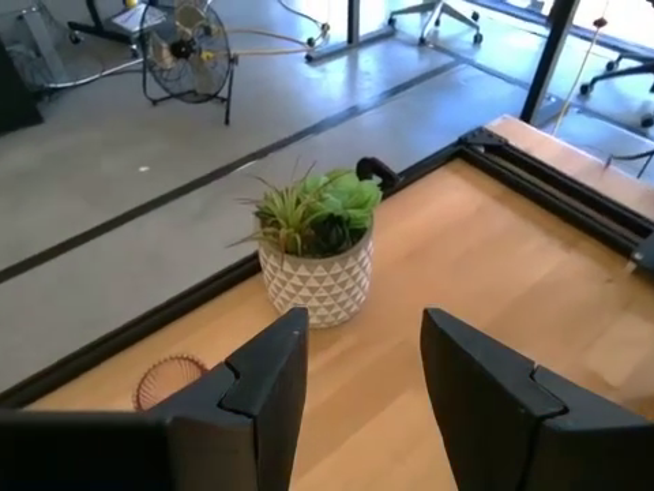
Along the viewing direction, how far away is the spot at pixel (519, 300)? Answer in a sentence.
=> The depth is 55.5 cm.
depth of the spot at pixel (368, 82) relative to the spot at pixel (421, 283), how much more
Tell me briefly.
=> 221.5 cm, approximately.
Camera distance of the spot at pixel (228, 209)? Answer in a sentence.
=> The spot at pixel (228, 209) sits about 199.8 cm away.
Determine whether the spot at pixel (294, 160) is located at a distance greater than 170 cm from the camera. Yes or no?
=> yes
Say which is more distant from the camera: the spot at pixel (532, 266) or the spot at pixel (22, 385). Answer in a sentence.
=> That would be the spot at pixel (532, 266).
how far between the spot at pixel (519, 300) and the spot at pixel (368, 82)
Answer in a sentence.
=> That's roughly 249.2 cm.
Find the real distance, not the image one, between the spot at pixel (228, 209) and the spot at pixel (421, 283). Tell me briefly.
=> About 154.6 cm, straight-line.
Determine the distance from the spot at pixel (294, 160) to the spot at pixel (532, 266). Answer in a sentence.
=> I'd say 177.4 cm.
